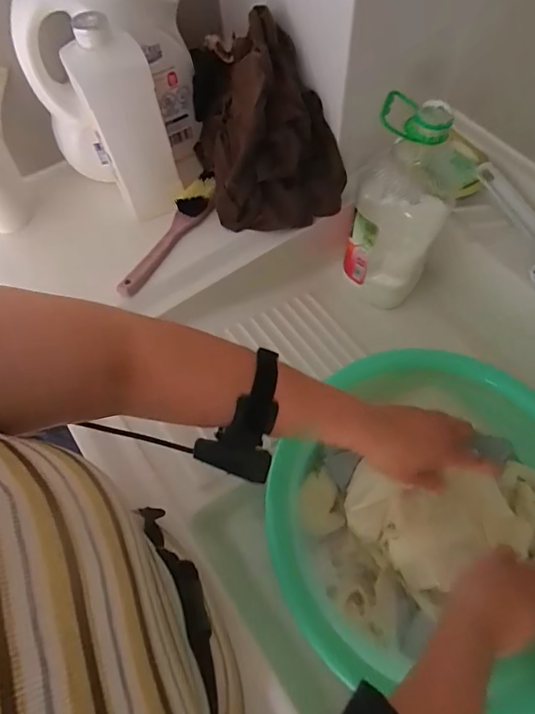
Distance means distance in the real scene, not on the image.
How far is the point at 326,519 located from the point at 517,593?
188 millimetres

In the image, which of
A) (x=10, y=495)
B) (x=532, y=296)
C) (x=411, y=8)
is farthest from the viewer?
(x=532, y=296)

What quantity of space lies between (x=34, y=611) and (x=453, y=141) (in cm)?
68.9

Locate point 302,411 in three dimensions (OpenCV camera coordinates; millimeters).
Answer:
(35, 50, 411)

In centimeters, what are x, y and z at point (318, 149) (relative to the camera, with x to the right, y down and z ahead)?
(6.8, -27.5, 56.0)

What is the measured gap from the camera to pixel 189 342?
36.4cm

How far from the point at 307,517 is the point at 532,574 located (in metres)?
0.219

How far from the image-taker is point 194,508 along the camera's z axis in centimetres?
47.0

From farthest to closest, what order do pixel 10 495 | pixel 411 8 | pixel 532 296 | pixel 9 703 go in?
pixel 532 296
pixel 411 8
pixel 10 495
pixel 9 703

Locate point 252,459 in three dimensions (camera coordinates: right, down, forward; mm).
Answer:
(-12, 92, 396)

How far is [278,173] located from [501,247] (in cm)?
31.1

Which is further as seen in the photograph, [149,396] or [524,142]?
[524,142]

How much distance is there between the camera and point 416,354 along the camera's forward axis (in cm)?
50.9

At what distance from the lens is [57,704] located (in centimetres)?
18.0

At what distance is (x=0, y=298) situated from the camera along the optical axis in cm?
28.5

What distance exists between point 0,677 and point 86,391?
18.3 centimetres

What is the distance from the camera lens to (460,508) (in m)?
0.461

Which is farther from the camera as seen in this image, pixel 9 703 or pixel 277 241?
pixel 277 241

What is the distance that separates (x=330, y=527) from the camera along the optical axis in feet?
1.575

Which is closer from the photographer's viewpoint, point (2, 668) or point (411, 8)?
point (2, 668)

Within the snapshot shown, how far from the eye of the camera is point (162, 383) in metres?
0.350

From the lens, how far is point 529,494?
0.493 m

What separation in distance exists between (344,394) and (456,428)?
0.415 feet
